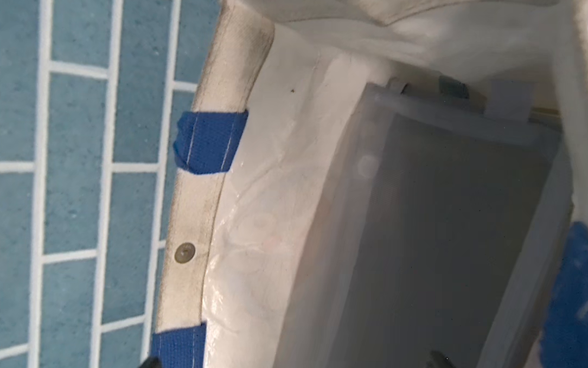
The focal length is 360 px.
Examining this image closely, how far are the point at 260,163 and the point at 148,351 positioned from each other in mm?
203

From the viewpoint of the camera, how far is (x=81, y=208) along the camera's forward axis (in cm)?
26.1

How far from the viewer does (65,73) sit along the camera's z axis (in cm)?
23.2

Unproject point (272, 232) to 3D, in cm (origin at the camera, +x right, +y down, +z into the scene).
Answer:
(-1.7, 3.4, 28.0)

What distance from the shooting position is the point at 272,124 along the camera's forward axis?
8.82 inches

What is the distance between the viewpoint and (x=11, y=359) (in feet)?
0.848

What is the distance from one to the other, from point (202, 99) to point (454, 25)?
123mm

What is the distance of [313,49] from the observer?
0.198m

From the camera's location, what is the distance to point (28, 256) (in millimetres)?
247

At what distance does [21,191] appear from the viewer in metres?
0.235

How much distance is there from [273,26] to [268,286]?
0.602ft

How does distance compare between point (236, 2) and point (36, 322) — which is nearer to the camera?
point (236, 2)

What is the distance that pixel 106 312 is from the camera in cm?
29.3

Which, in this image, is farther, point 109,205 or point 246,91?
point 109,205

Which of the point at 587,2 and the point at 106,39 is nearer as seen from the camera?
the point at 587,2

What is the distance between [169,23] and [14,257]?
0.185 metres

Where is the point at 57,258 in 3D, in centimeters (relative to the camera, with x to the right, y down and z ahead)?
(-17.0, 4.9, 26.0)
